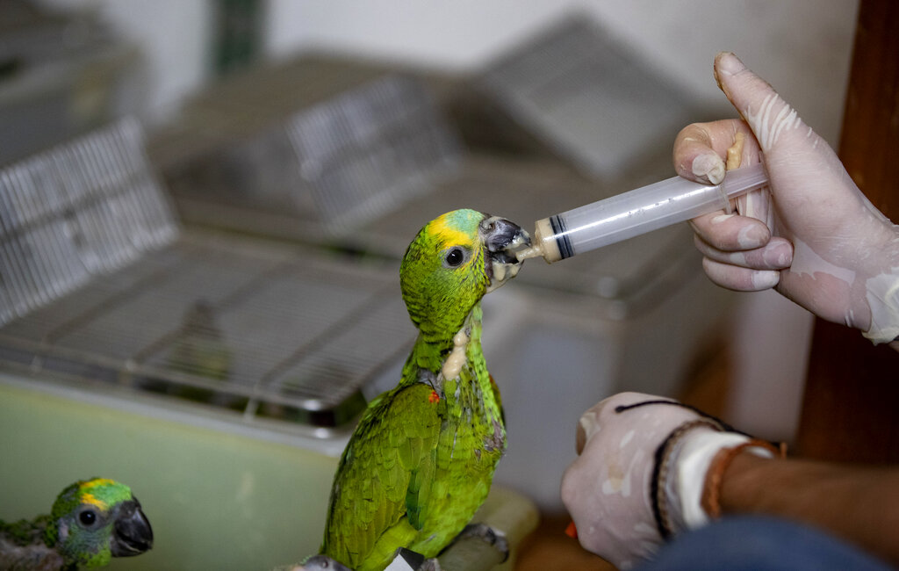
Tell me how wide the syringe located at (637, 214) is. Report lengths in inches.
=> 0.8 inches.
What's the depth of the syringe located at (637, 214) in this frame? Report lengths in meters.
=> 0.658 meters.
